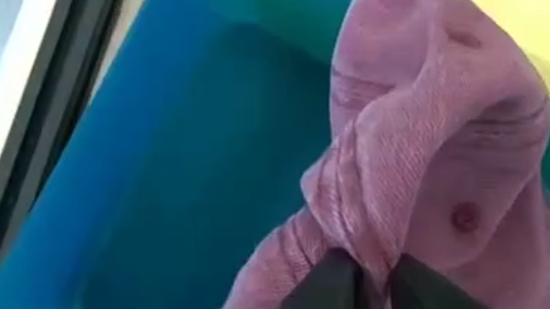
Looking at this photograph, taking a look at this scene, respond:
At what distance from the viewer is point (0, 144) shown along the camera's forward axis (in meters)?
0.217

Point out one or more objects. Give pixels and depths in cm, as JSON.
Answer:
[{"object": "bin", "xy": [90, 258], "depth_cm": 23.1}]

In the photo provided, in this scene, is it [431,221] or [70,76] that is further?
[70,76]

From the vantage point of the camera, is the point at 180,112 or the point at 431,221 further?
the point at 180,112

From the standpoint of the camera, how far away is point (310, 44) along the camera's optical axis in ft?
0.775

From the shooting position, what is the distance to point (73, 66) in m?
0.222

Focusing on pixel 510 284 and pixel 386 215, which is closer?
pixel 386 215

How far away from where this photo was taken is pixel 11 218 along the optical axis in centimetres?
22.5

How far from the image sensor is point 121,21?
0.235 metres

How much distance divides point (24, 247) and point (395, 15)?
0.140 meters

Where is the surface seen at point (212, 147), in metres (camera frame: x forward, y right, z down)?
(0.238, -0.029, -0.003)

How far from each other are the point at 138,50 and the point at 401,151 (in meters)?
0.114

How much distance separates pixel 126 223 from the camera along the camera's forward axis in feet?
0.773

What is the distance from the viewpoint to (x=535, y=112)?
0.127 meters

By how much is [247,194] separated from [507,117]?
138 mm

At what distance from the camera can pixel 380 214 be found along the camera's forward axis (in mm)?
105

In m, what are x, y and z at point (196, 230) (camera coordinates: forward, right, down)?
(0.236, -0.037, 0.037)

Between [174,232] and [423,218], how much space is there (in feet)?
0.452
